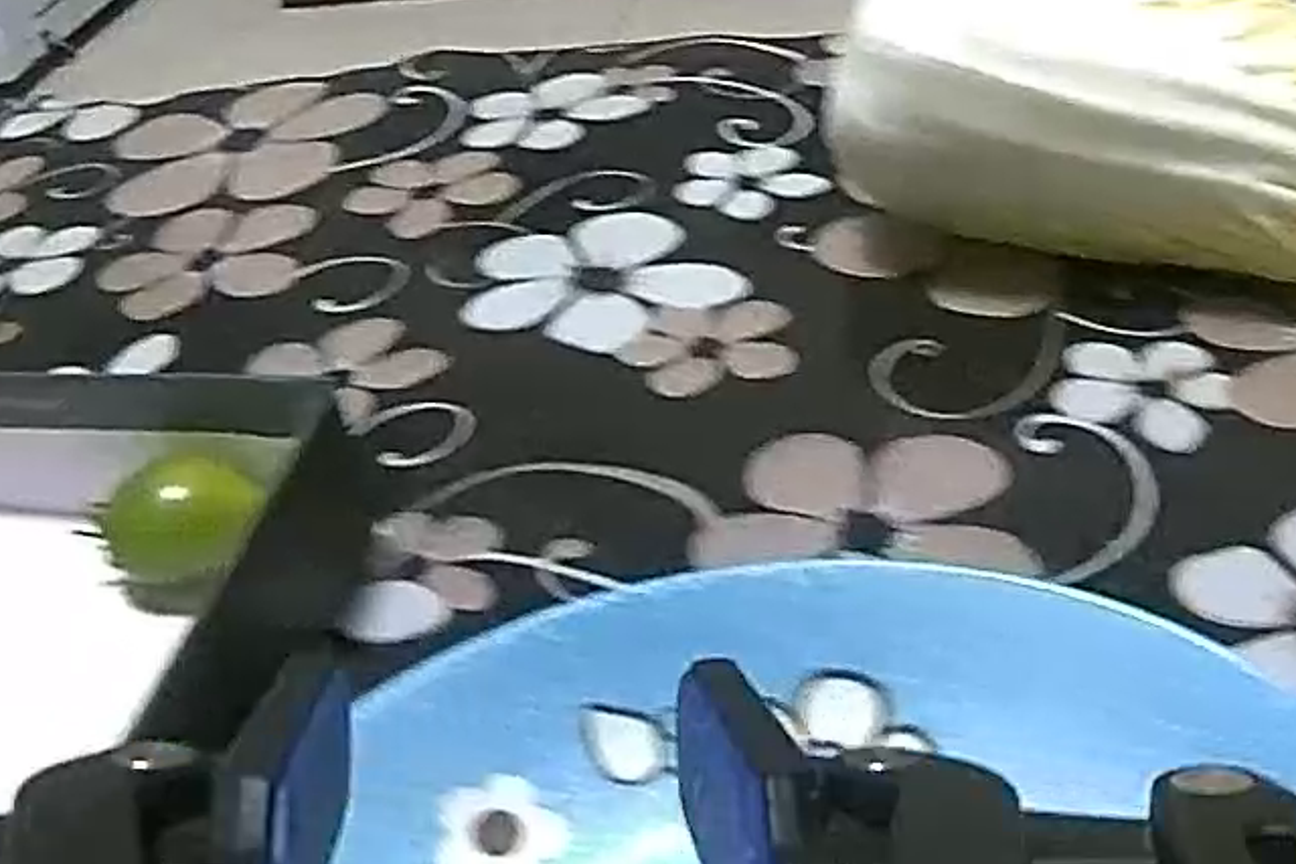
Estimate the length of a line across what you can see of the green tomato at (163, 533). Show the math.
Physical size ~ 3.6 cm
Endpoints: (121, 576), (236, 462)
Size in pixels = sqrt((236 - 121)**2 + (576 - 462)**2) = 162 px
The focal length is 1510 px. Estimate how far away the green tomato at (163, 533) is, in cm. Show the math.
Distance from the camera = focal length * physical size / size in pixels = 1510 * 3.6 / 162 = 33.6 cm
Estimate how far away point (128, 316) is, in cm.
45.5
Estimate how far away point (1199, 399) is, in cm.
32.9
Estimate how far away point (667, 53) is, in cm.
54.1
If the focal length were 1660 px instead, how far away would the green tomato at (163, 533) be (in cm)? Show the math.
Distance from the camera = focal length * physical size / size in pixels = 1660 * 3.6 / 162 = 36.9 cm
